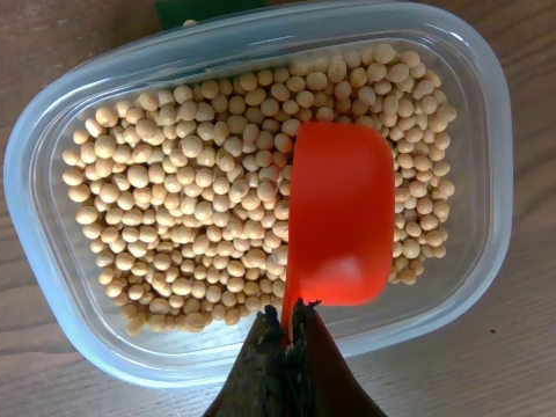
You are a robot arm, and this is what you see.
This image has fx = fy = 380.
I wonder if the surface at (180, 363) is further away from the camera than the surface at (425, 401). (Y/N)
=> N
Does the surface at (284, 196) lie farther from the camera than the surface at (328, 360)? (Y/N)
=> Y
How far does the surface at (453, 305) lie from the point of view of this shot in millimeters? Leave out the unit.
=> 140
